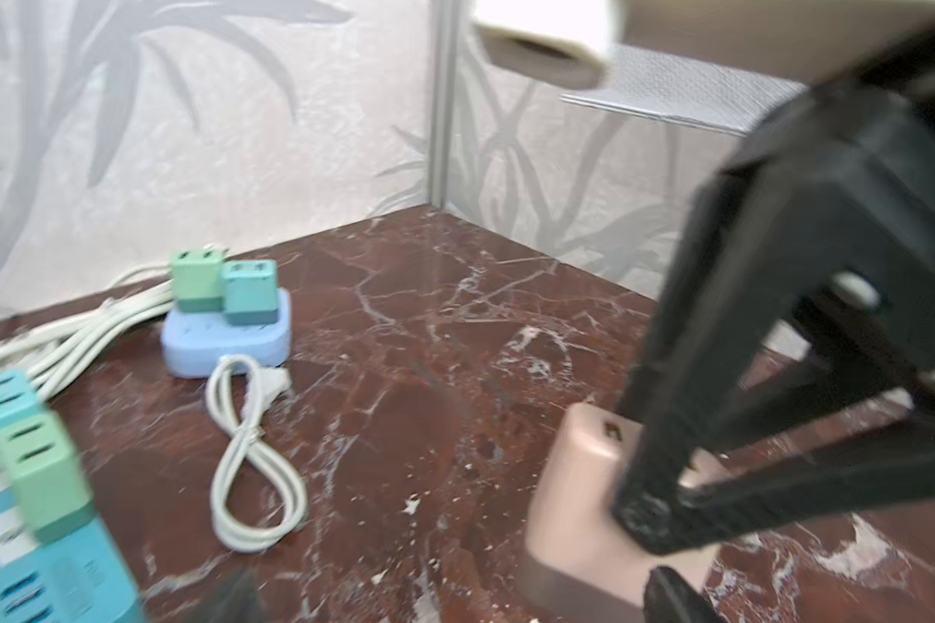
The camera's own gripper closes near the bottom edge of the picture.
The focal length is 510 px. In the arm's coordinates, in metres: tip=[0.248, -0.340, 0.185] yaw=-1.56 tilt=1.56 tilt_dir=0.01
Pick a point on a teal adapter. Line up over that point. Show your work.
Teal adapter: at (3, 395)
Where the gripper would land: below the image
Error right in the image ≈ -0.230 m
Error up in the image ≈ 0.163 m
Image right, in the arm's axes = (cos(yaw), sin(yaw)) = (cos(-1.56), sin(-1.56)) = (0.011, -1.000)
Image up, in the arm's axes = (-sin(yaw), cos(yaw)) = (1.000, 0.011)
Move = error right × image right + error up × image up = -0.230 × (0.011, -1.000) + 0.163 × (1.000, 0.011) = (0.160, 0.232) m
Target = tip + move = (0.248, -0.340) + (0.160, 0.232) = (0.408, -0.108) m
Length of the move = √(0.160² + 0.232²) = 0.282 m
Lined up already (within 0.02 m)? 0.282 ≥ 0.02, so no
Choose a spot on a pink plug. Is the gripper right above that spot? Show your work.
Pink plug: at (576, 556)
Where the gripper would land: below the image
Error right in the image ≈ 0.032 m
Error up in the image ≈ 0.022 m
Image right, in the arm's axes = (cos(yaw), sin(yaw)) = (cos(-1.56), sin(-1.56)) = (0.011, -1.000)
Image up, in the arm's axes = (-sin(yaw), cos(yaw)) = (1.000, 0.011)
Move = error right × image right + error up × image up = 0.032 × (0.011, -1.000) + 0.022 × (1.000, 0.011) = (0.022, -0.032) m
Target = tip + move = (0.248, -0.340) + (0.022, -0.032) = (0.270, -0.372) m
Length of the move = √(0.022² + (-0.032)²) = 0.039 m
Lined up (within 0.02 m)? 0.039 ≥ 0.02, so no
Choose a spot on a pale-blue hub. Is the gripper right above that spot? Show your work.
Pale-blue hub: at (225, 344)
Where the gripper would land: below the image
Error right in the image ≈ -0.165 m
Error up in the image ≈ 0.290 m
Image right, in the arm's axes = (cos(yaw), sin(yaw)) = (cos(-1.56), sin(-1.56)) = (0.011, -1.000)
Image up, in the arm's axes = (-sin(yaw), cos(yaw)) = (1.000, 0.011)
Move = error right × image right + error up × image up = -0.165 × (0.011, -1.000) + 0.290 × (1.000, 0.011) = (0.288, 0.168) m
Target = tip + move = (0.248, -0.340) + (0.288, 0.168) = (0.536, -0.172) m
Length of the move = √(0.288² + 0.168²) = 0.333 m
Lined up (within 0.02 m)? 0.333 ≥ 0.02, so no
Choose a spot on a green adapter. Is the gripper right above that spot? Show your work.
Green adapter: at (43, 477)
Where the gripper would land: below the image
Error right in the image ≈ -0.181 m
Error up in the image ≈ 0.118 m
Image right, in the arm's axes = (cos(yaw), sin(yaw)) = (cos(-1.56), sin(-1.56)) = (0.011, -1.000)
Image up, in the arm's axes = (-sin(yaw), cos(yaw)) = (1.000, 0.011)
Move = error right × image right + error up × image up = -0.181 × (0.011, -1.000) + 0.118 × (1.000, 0.011) = (0.116, 0.182) m
Target = tip + move = (0.248, -0.340) + (0.116, 0.182) = (0.364, -0.158) m
Length of the move = √(0.116² + 0.182²) = 0.216 m
Lined up (within 0.02 m)? 0.216 ≥ 0.02, so no
